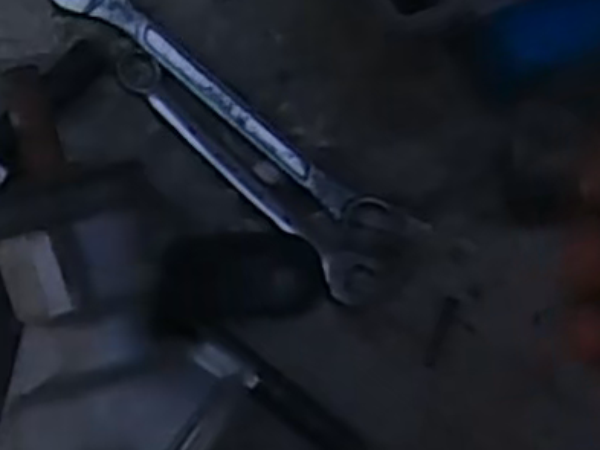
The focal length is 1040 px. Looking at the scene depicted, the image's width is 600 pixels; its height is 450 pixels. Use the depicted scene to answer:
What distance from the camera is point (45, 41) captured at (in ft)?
1.69

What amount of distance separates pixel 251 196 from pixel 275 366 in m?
0.08

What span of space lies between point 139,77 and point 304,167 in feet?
0.30

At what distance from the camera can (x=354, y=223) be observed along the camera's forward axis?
1.653 feet

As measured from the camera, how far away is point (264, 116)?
0.51 meters

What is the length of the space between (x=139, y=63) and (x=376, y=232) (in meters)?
0.14

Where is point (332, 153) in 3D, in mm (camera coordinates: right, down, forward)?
(15, -34, 509)

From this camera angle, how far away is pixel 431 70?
1.630 feet

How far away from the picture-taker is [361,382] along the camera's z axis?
50.4 centimetres

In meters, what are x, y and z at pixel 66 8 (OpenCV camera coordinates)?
(-0.113, -0.104, 0.503)

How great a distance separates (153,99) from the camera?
0.51 metres

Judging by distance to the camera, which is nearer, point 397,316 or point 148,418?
point 148,418

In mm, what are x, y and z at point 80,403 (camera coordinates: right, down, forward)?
(-79, 64, 366)

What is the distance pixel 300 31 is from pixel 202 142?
7.0cm

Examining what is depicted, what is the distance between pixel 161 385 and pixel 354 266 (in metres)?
0.15

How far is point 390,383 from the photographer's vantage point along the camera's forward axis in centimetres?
50.5

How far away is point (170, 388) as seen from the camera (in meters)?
0.38

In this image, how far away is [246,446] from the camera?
49.5cm

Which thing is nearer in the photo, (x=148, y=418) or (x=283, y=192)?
(x=148, y=418)

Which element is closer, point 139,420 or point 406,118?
point 139,420

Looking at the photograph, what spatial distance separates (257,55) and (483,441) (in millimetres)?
216
